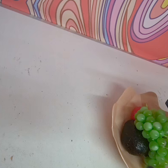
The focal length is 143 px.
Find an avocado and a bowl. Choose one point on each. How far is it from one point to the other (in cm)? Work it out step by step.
Avocado: at (132, 142), depth ≈ 33.7 cm
Bowl: at (119, 111), depth ≈ 39.0 cm
Gap across the image ≈ 6.4 cm
Depth gap = 39.0 − 33.7 = 5.3 cm
Straight-line distance = √(gap across the image² + depth gap²) = √(6.4² + 5.3²) = 8.3 cm
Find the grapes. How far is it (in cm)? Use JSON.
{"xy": [155, 137], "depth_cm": 32.0}
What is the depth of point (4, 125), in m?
0.298
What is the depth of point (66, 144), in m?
0.331
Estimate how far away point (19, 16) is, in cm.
45.5
